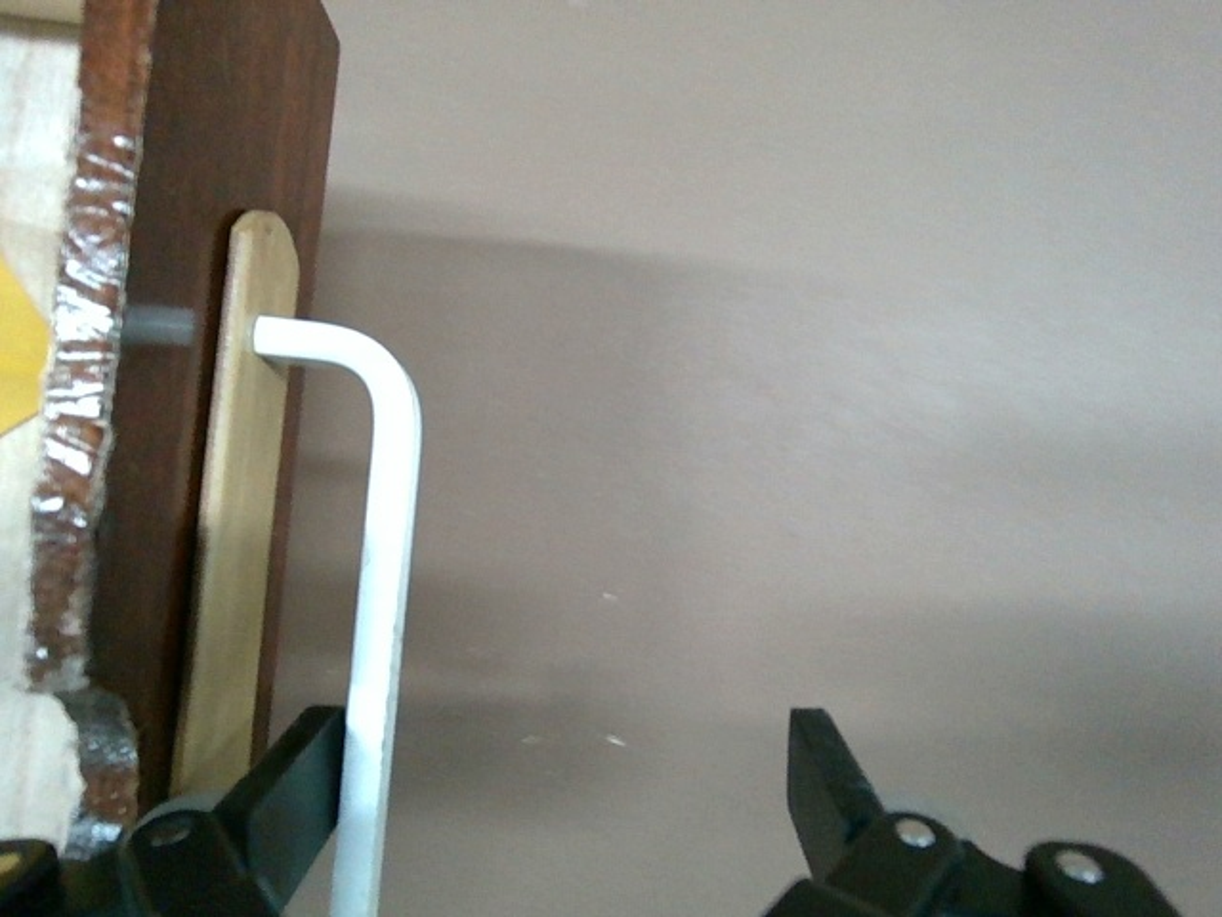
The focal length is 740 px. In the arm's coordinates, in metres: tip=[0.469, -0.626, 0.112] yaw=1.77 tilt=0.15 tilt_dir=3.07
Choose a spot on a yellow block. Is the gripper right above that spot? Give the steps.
Yellow block: at (21, 354)
Going straight down, the gripper lands at: (579, 648)
Error right in the image ≈ -0.133 m
Error up in the image ≈ 0.093 m
Image right, in the arm's axes = (cos(yaw), sin(yaw)) = (cos(1.77), sin(1.77)) = (-0.198, 0.980)
Image up, in the arm's axes = (-sin(yaw), cos(yaw)) = (-0.980, -0.198)
Move = error right × image right + error up × image up = -0.133 × (-0.198, 0.980) + 0.093 × (-0.980, -0.198) = (-0.065, -0.149) m
Target = tip + move = (0.469, -0.626) + (-0.065, -0.149) = (0.404, -0.775) m
Distance to move = √((-0.065)² + (-0.149)²) = 0.163 m
Lined up (within 0.02 m)? 0.163 ≥ 0.02, so no
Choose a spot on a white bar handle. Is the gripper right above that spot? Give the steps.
White bar handle: at (382, 554)
Going straight down, the gripper lands at: (579, 648)
Error right in the image ≈ -0.033 m
Error up in the image ≈ 0.044 m
Image right, in the arm's axes = (cos(yaw), sin(yaw)) = (cos(1.77), sin(1.77)) = (-0.198, 0.980)
Image up, in the arm's axes = (-sin(yaw), cos(yaw)) = (-0.980, -0.198)
Move = error right × image right + error up × image up = -0.033 × (-0.198, 0.980) + 0.044 × (-0.980, -0.198) = (-0.037, -0.041) m
Target = tip + move = (0.469, -0.626) + (-0.037, -0.041) = (0.432, -0.667) m
Distance to move = √((-0.037)² + (-0.041)²) = 0.055 m
Lined up (within 0.02 m)? 0.055 ≥ 0.02, so no
